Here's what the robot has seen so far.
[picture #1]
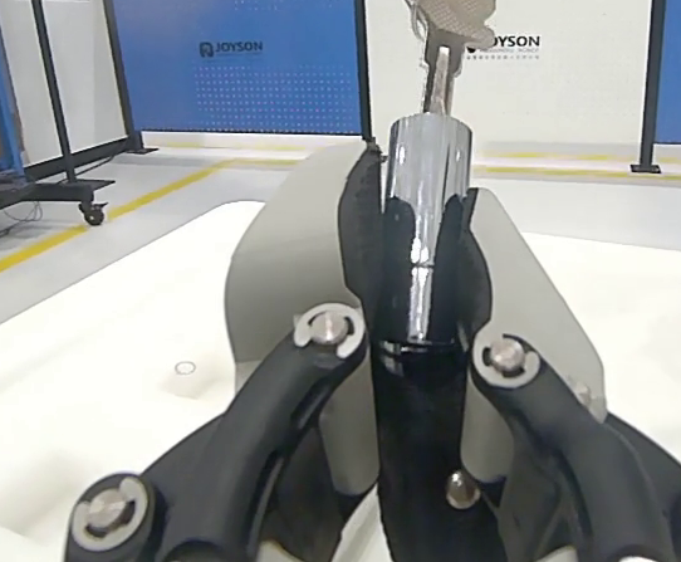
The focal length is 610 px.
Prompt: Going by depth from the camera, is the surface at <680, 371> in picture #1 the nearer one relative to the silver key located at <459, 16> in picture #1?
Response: no

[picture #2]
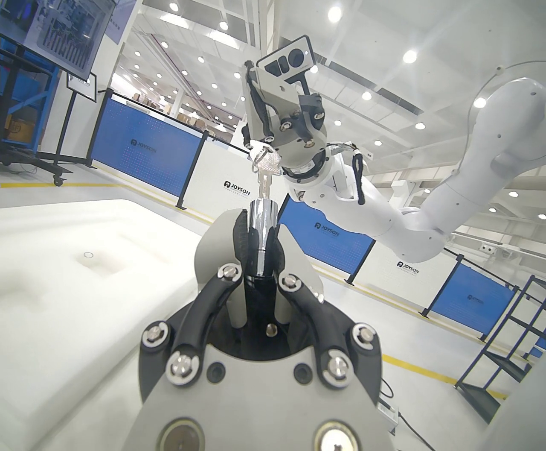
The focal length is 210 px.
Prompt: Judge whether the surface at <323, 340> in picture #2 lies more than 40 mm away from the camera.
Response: yes

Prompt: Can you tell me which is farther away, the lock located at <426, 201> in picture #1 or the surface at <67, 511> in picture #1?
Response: It would be the surface at <67, 511> in picture #1.

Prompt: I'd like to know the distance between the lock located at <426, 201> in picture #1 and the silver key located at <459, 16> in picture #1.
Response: I get 61 mm.

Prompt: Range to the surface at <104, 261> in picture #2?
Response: It's 256 mm away.

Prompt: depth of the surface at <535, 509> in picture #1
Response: It's roughly 82 mm from the lens.

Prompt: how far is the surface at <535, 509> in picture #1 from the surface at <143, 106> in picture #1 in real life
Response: It's about 4057 mm.

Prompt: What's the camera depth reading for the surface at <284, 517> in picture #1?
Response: Looks like 84 mm.

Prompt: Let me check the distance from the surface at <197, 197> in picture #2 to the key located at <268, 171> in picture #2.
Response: Somewhere around 3212 mm.

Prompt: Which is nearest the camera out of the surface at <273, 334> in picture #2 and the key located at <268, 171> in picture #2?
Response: Should be the surface at <273, 334> in picture #2.

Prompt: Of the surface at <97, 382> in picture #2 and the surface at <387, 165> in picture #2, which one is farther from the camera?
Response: I think the surface at <387, 165> in picture #2.

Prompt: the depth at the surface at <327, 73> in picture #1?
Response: It's roughly 3233 mm from the lens.

